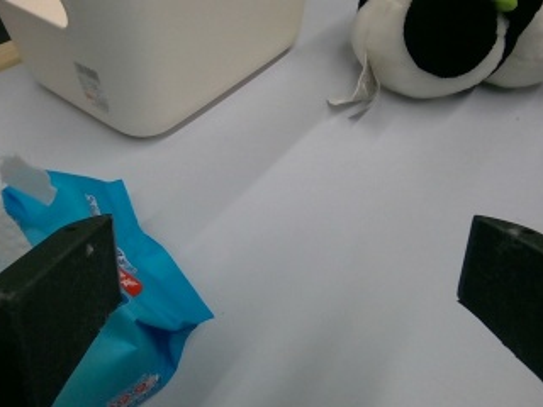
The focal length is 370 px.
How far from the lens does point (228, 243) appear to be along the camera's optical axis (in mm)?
242

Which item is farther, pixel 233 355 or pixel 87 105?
pixel 87 105

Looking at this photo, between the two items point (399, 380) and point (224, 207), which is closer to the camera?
point (399, 380)

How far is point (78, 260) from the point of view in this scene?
2.86 inches

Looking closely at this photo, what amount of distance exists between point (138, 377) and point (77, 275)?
0.354ft

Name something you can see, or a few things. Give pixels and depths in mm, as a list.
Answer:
- small printed label (90, 87): 265 mm
- white sewn-in tag (358, 90): 354 mm

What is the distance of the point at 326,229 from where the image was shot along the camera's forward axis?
256 mm

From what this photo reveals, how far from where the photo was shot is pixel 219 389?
18.5cm

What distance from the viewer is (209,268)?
0.228 metres

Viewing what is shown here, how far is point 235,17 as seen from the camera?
11.49 inches

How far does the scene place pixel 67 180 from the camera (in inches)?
7.39

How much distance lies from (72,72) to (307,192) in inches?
7.79

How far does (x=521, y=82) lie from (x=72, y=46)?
1.302 ft

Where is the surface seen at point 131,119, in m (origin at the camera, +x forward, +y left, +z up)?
(0.273, 0.106, 0.063)

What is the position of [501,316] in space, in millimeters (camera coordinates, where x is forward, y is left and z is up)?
(83, -51, -25)

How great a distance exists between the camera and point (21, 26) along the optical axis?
0.270 m

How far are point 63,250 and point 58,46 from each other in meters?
0.250

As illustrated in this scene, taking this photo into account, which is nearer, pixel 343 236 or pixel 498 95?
pixel 343 236
